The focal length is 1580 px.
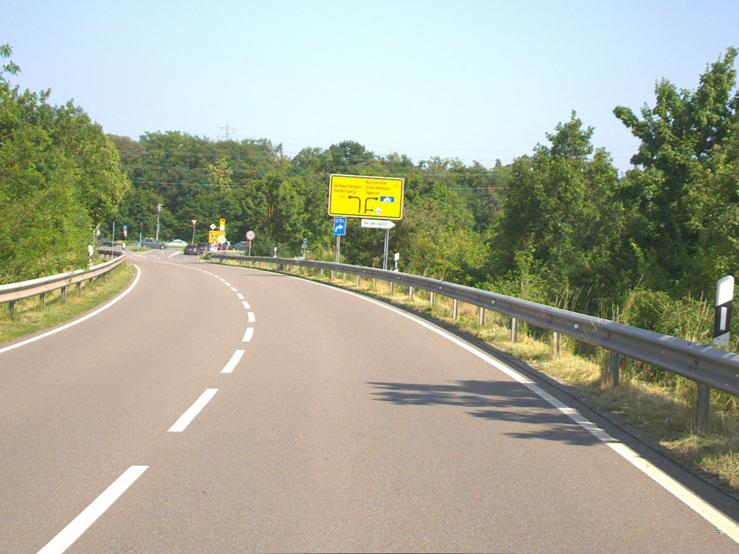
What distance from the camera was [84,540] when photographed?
816cm

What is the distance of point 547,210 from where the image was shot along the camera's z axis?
48217mm

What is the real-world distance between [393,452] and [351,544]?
3.53 m

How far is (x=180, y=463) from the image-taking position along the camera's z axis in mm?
10965

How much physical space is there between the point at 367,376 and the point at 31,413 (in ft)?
16.6

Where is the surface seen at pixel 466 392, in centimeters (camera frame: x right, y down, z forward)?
(100, 117, 1619)

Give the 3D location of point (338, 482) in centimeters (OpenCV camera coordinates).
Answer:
(-20, 131, 1017)

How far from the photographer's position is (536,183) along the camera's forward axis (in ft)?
163

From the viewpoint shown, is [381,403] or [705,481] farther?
[381,403]

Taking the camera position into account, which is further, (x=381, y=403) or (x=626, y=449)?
(x=381, y=403)

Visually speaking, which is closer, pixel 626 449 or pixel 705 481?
pixel 705 481

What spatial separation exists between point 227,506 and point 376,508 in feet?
2.86

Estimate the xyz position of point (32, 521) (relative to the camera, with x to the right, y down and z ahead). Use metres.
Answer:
(-1.84, 1.32, 8.63)

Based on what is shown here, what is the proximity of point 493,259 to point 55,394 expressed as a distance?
132 feet

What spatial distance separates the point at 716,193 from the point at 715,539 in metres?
20.3

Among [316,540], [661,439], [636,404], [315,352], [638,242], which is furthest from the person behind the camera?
[638,242]

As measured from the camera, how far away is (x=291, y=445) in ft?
39.1

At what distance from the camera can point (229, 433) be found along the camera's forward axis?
12.6m

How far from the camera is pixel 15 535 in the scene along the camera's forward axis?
8.26 m

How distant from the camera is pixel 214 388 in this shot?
16498 mm

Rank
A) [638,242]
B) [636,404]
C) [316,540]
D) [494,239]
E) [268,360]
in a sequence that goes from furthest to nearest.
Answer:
1. [494,239]
2. [638,242]
3. [268,360]
4. [636,404]
5. [316,540]

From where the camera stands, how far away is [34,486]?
32.5 feet

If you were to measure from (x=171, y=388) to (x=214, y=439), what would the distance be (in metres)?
4.14
